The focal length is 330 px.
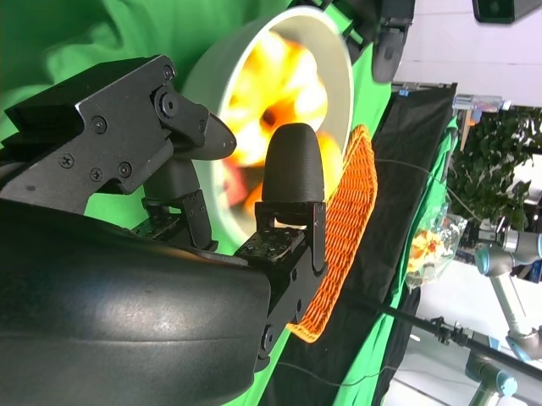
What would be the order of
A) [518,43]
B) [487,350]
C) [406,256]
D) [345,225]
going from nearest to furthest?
[345,225] → [487,350] → [406,256] → [518,43]

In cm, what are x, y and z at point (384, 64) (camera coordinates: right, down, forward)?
(10.4, -13.1, 31.1)

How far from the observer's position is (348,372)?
2.815 ft

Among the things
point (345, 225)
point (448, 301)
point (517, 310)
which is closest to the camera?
point (345, 225)

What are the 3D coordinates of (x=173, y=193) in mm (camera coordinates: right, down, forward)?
(-35, -3, 114)

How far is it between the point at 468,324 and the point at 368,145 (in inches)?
65.71

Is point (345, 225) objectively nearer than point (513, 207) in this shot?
Yes

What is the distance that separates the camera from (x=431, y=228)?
1.00 meters

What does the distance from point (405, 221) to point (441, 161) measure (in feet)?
0.89

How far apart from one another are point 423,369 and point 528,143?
3753 mm

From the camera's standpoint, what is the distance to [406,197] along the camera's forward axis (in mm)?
1033

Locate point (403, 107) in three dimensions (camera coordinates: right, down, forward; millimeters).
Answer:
(465, -344, 1188)

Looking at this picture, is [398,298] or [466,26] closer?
[398,298]

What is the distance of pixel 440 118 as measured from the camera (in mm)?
1133

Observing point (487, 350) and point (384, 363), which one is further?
point (384, 363)

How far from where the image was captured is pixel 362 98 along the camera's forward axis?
64.8 cm

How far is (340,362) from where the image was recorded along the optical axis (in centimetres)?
87.7

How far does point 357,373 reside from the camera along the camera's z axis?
87.1 cm

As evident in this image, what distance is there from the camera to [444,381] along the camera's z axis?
1.61m

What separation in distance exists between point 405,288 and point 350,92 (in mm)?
955

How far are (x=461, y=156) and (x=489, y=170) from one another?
362 millimetres

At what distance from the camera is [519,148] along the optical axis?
13.243 ft

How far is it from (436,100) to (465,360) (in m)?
1.14
